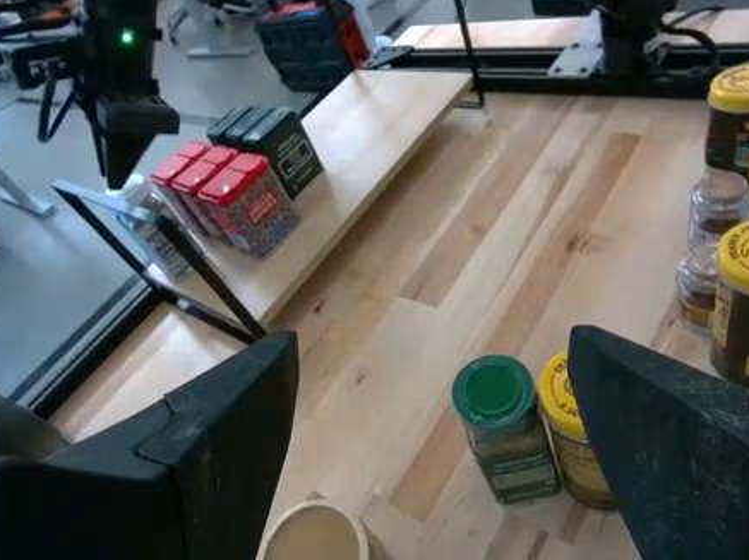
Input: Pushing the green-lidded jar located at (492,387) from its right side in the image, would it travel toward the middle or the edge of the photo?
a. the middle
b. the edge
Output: a.
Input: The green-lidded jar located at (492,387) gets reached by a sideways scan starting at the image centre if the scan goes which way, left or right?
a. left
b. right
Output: b.
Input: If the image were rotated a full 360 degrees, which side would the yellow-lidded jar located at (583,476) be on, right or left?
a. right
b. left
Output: a.
